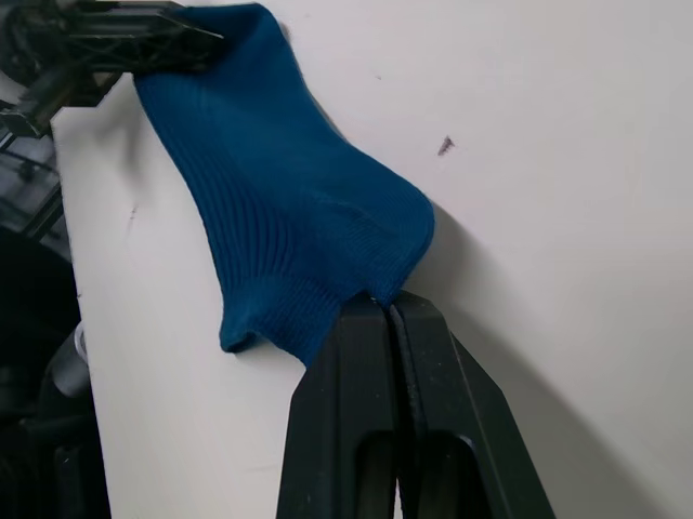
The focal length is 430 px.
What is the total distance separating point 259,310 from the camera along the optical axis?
120 mm

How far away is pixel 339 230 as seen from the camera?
0.112m

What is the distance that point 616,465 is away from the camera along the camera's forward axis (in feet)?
0.280

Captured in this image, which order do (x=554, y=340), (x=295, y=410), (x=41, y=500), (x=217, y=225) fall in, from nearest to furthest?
(x=295, y=410) < (x=554, y=340) < (x=217, y=225) < (x=41, y=500)

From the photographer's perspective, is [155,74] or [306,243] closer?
[306,243]

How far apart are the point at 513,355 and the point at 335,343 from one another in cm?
5.1

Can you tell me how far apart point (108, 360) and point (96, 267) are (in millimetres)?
55

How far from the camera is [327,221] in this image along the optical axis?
116 mm

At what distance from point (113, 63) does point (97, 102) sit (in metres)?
0.034

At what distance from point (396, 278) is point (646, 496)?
0.214ft

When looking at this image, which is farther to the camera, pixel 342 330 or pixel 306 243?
pixel 306 243

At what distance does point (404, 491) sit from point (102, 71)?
0.237 m

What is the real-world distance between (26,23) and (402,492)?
0.822 feet

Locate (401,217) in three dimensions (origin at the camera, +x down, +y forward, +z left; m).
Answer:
(-0.011, 0.114, -0.015)

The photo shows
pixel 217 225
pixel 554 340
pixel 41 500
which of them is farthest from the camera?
pixel 41 500

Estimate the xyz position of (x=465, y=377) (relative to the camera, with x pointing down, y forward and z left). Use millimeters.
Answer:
(18, 65, -18)

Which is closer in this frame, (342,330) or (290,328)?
(342,330)

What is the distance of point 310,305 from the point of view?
11.5 cm

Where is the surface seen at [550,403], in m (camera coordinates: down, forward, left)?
(0.032, 0.093, -0.045)

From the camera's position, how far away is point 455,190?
0.121m

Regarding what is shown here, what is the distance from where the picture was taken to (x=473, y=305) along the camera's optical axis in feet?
0.349

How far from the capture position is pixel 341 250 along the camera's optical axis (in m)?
0.108

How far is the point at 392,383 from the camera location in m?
0.063
